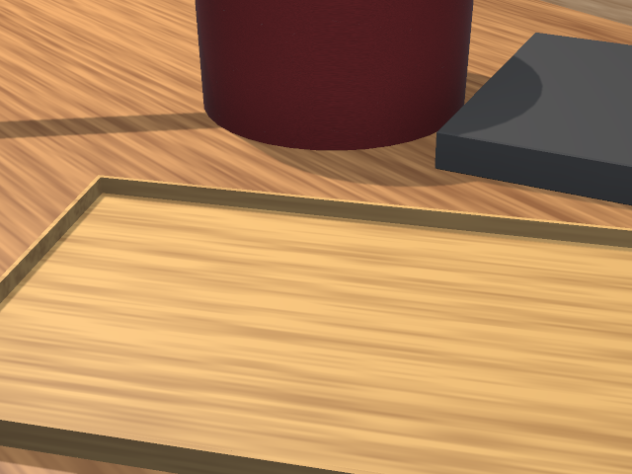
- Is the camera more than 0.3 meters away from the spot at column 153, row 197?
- Yes
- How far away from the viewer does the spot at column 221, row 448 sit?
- Roughly 0.41 meters
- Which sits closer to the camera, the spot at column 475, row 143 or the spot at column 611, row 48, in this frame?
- The spot at column 475, row 143
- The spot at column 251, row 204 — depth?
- Roughly 0.57 meters
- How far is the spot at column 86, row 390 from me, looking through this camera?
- Roughly 0.44 meters
